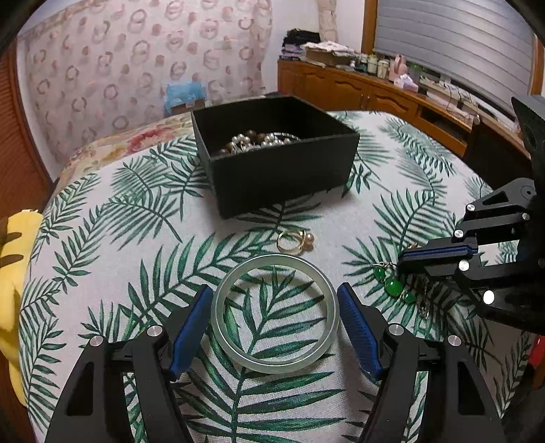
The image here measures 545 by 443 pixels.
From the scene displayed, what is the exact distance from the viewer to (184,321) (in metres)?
0.080

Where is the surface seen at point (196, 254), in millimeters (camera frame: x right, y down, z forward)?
(-55, 23, 151)

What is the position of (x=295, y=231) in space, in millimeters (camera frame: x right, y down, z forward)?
(17, 8, 166)

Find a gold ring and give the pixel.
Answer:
(294, 242)

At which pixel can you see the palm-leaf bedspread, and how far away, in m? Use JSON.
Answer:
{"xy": [116, 238], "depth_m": 0.158}

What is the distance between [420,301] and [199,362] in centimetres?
15.2

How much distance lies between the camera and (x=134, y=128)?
1.553m

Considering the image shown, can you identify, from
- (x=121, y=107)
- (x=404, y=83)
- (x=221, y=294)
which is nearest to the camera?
(x=221, y=294)

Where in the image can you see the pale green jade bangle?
(276, 313)

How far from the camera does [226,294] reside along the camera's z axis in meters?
0.125

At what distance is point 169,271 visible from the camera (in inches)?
5.53

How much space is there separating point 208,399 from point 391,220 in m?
0.196

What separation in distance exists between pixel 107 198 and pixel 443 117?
153.5cm

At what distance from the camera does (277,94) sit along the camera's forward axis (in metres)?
1.342

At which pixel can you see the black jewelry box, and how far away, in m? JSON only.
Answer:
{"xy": [276, 167], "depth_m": 0.157}

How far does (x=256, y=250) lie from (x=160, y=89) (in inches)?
80.14

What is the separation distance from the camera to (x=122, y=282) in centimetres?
13.1

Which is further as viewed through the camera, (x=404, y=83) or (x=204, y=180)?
(x=404, y=83)

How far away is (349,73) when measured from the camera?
125.2cm

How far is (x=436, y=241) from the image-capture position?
0.119m

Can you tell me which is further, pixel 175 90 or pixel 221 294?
pixel 175 90
